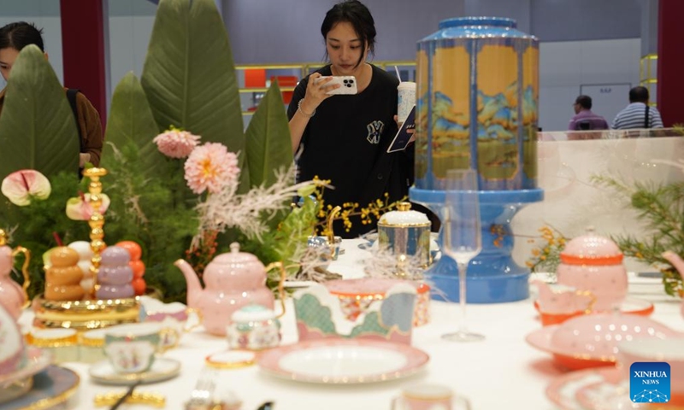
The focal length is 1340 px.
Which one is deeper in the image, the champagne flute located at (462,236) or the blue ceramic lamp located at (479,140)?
The blue ceramic lamp.
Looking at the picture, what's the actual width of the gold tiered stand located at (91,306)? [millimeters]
About 144 millimeters.
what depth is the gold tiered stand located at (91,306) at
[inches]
About 73.9 inches.
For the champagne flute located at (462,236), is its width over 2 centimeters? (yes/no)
Yes.
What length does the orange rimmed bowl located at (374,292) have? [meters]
About 0.153 meters.
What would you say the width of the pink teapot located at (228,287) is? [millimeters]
About 146 millimeters.
